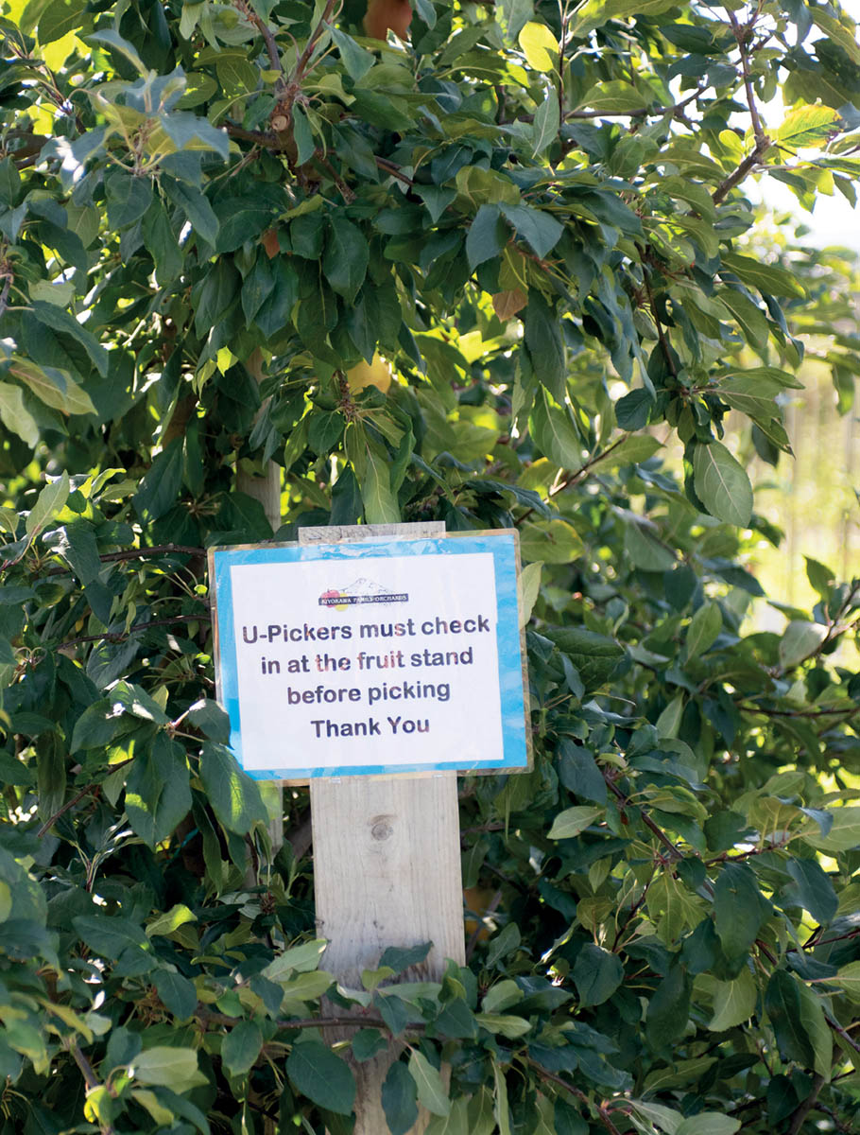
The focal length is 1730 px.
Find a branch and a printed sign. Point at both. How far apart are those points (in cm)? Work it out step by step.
Branch: pixel (312, 1021), depth ~ 151.9 cm
Printed sign: pixel (371, 656), depth ~ 163.1 cm
Offset in the image plane ~ 31.8 cm
Depth offset = 163.1 - 151.9 = 11.2 cm
Distance = sqrt(offset in the image plane**2 + depth offset**2) = sqrt(31.8**2 + 11.2**2) = 33.7 cm
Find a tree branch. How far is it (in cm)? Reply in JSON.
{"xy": [135, 628], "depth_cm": 169.6}
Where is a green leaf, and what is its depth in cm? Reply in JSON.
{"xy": [158, 791], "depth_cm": 146.0}
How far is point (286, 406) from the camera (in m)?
1.747
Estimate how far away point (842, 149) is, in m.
1.700
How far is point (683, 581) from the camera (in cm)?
245.8
